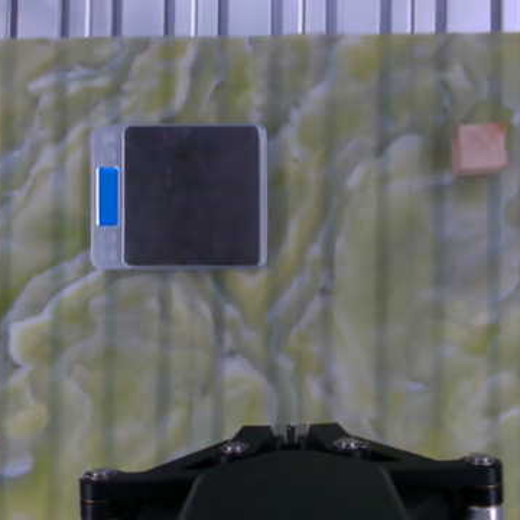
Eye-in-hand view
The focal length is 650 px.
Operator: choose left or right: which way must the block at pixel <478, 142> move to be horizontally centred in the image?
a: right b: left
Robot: b
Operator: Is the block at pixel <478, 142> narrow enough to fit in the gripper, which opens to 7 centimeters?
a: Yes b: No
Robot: a
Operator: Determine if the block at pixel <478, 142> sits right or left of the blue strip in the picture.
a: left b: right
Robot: b
